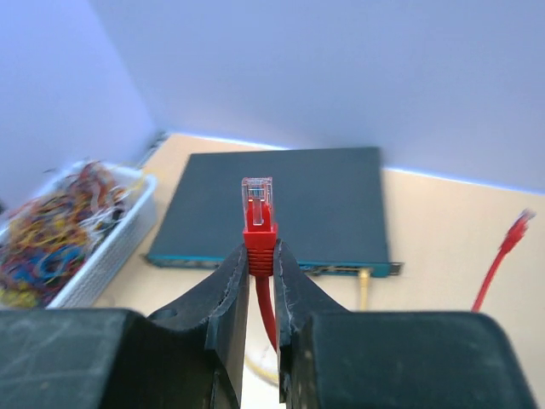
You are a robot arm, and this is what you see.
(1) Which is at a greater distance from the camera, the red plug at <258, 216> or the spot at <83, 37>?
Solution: spot at <83, 37>
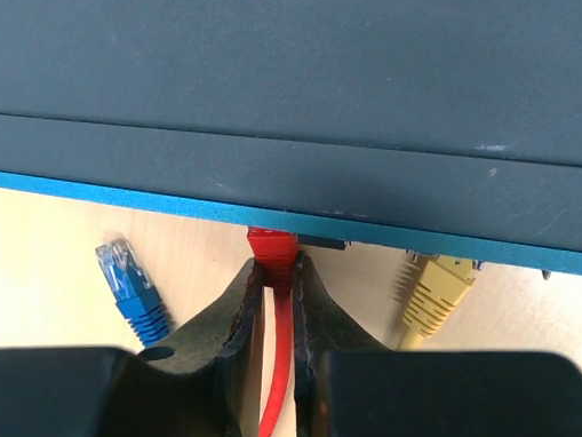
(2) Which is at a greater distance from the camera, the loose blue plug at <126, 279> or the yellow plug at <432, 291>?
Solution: loose blue plug
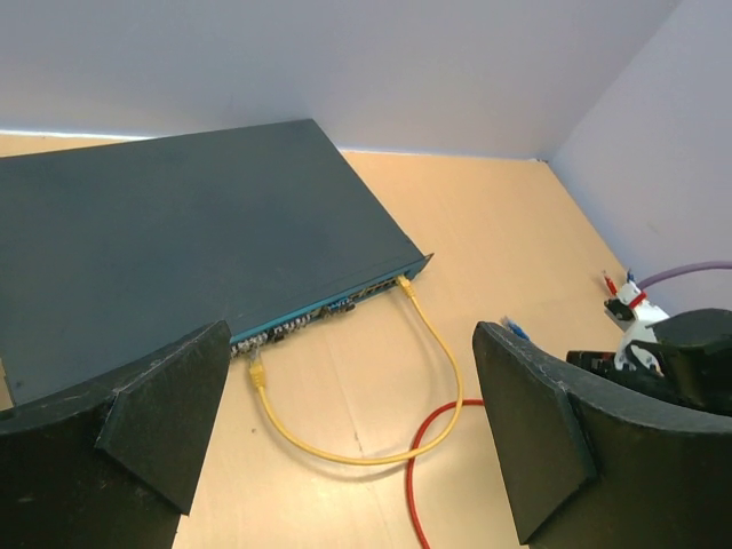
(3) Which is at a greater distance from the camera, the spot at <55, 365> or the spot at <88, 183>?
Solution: spot at <88, 183>
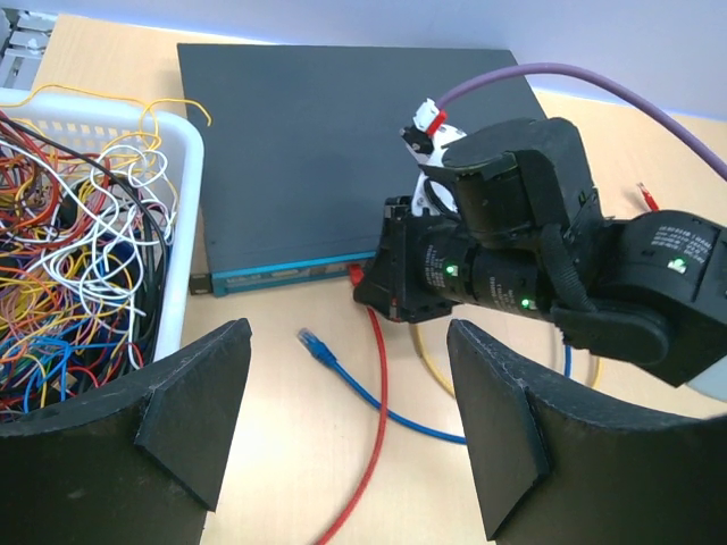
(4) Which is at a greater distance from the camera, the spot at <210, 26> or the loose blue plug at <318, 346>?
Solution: spot at <210, 26>
